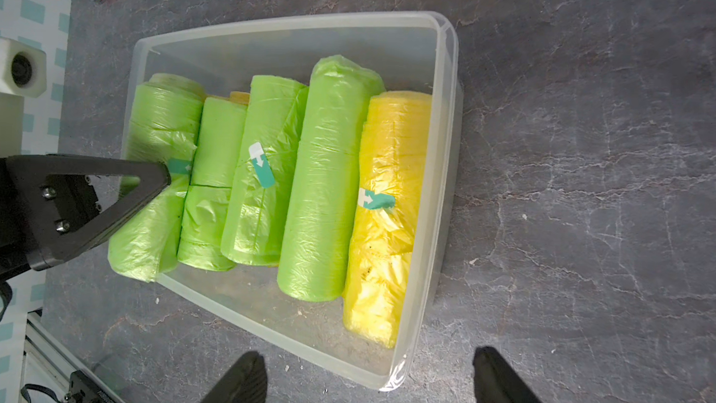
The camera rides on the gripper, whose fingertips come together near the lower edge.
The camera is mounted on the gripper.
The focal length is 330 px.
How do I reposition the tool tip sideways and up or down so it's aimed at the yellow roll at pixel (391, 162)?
Needs 1.3 cm to the right and 2.0 cm up to point at the yellow roll.
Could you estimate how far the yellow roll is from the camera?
Roughly 18.2 cm from the viewpoint.
